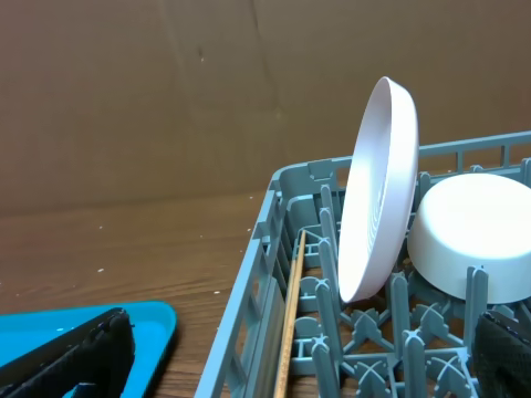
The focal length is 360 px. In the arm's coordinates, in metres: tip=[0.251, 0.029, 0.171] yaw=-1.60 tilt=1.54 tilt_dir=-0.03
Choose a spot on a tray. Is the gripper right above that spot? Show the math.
Tray: pixel (377, 343)
Where the gripper would land: below the image
Error right in the image ≈ 0.032 m
Error up in the image ≈ 0.137 m
Image right, in the arm's axes = (cos(yaw), sin(yaw)) = (cos(-1.60), sin(-1.60)) = (-0.029, -1.000)
Image up, in the arm's axes = (-sin(yaw), cos(yaw)) = (1.000, -0.029)
Move = error right × image right + error up × image up = 0.032 × (-0.029, -1.000) + 0.137 × (1.000, -0.029) = (0.136, -0.036) m
Goal = tip + move = (0.251, 0.029) + (0.136, -0.036) = (0.387, -0.007) m
Distance to move = √(0.136² + (-0.036)²) = 0.141 m
Lined up (within 0.02 m)? 0.141 ≥ 0.02, so no
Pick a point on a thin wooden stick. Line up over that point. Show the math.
Thin wooden stick: pixel (297, 270)
Where the gripper would land: below the image
Error right in the image ≈ -0.035 m
Error up in the image ≈ 0.238 m
Image right, in the arm's axes = (cos(yaw), sin(yaw)) = (cos(-1.60), sin(-1.60)) = (-0.029, -1.000)
Image up, in the arm's axes = (-sin(yaw), cos(yaw)) = (1.000, -0.029)
Move = error right × image right + error up × image up = -0.035 × (-0.029, -1.000) + 0.238 × (1.000, -0.029) = (0.239, 0.028) m
Goal = tip + move = (0.251, 0.029) + (0.239, 0.028) = (0.490, 0.057) m
Distance to move = √(0.239² + 0.028²) = 0.241 m
Lined up before the move (within 0.02 m)? 0.241 ≥ 0.02, so no
